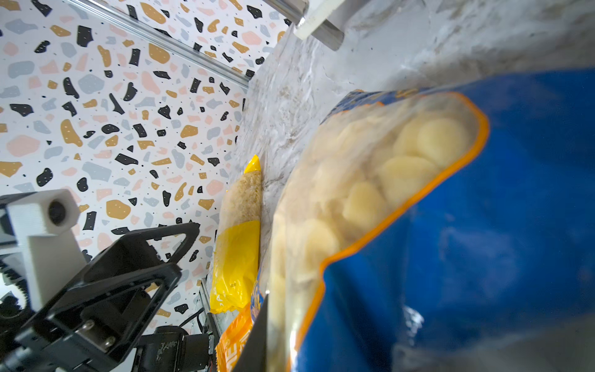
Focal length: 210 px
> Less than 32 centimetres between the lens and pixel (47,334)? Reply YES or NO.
YES
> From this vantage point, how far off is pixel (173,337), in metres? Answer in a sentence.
The z-distance from the camera to pixel (173,337) is 0.433 metres.
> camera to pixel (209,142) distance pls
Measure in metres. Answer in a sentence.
From where the picture was taken, pixel (209,142) is about 0.787 metres away.
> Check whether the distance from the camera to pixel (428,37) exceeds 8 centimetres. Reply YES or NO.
YES
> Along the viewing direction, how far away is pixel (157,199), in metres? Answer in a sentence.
Pixel (157,199) has a depth from the camera of 0.707 metres.
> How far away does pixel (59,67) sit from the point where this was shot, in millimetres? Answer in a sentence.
In this image, the depth of pixel (59,67) is roughly 596 millimetres.
